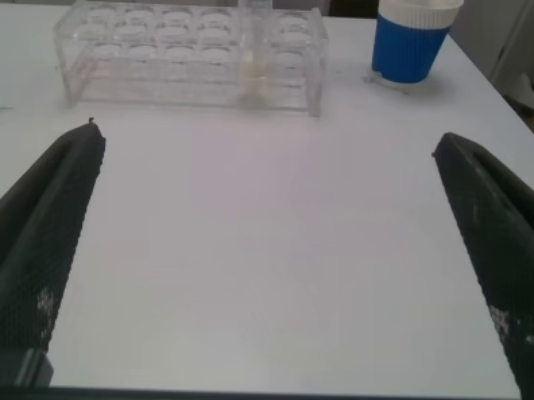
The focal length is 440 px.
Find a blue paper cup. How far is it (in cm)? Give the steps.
Pixel: (414, 24)
Endpoints: (377, 30), (444, 38)
Span in the image = sqrt((444 - 377)**2 + (38 - 30)**2) = 67 px
Actual span ~ 6.3 cm
Depth = focal length * actual span / span in the image = 440 * 6.3 / 67 = 41.4 cm
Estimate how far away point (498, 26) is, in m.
1.491
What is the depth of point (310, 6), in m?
1.239
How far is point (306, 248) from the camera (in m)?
0.294
